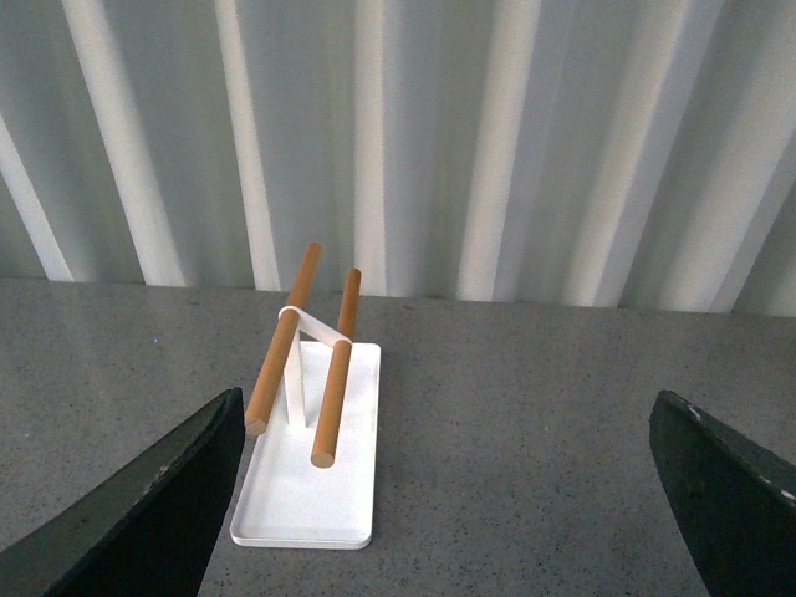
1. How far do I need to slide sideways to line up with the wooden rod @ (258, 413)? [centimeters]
Left: 9.0 centimeters
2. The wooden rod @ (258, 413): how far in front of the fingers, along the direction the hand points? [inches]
5.7 inches
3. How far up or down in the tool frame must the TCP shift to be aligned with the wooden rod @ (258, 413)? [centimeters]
Down: 13.1 centimeters
